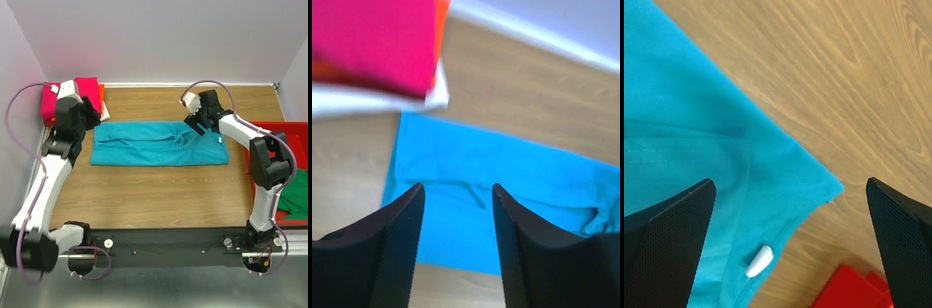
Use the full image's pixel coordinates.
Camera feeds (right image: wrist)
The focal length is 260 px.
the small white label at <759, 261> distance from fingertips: 10.5 centimeters
